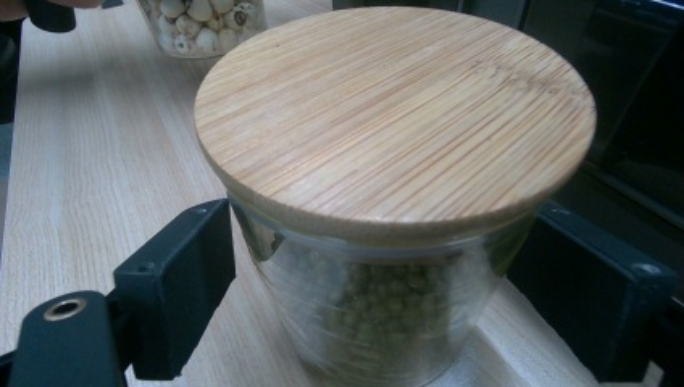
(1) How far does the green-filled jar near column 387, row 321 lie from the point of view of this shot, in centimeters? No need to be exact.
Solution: 8
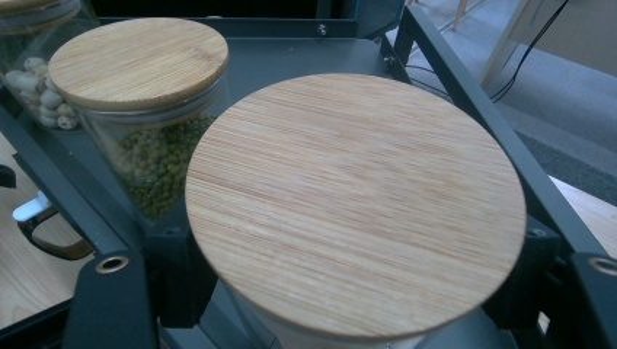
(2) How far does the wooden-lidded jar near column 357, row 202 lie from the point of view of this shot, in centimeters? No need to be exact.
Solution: 7
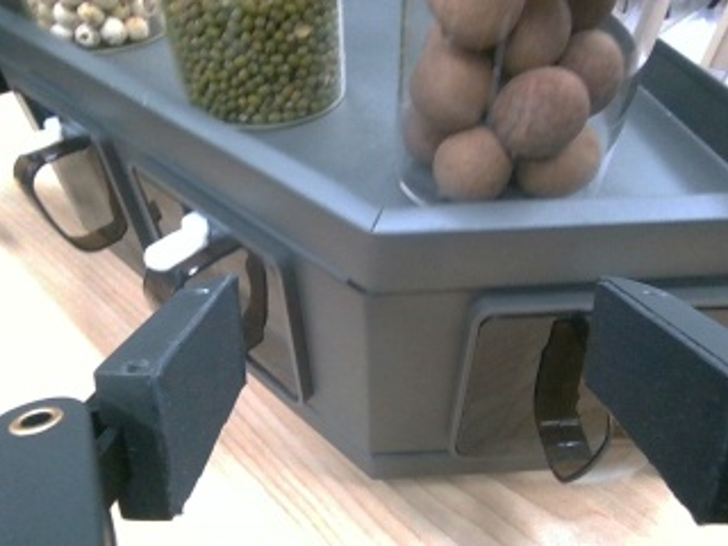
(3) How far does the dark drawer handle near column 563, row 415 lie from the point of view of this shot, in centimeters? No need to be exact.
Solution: 15
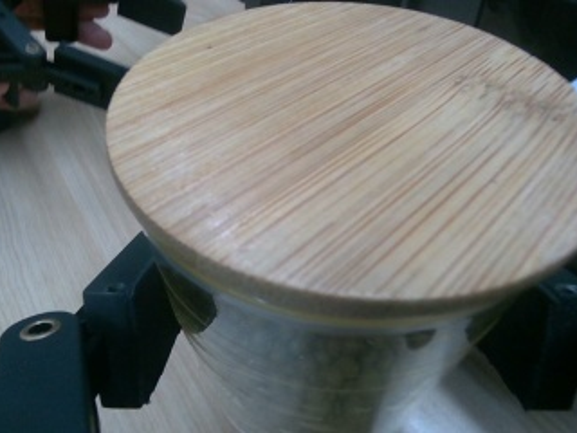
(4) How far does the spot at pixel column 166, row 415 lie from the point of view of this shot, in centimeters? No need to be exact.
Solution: 14
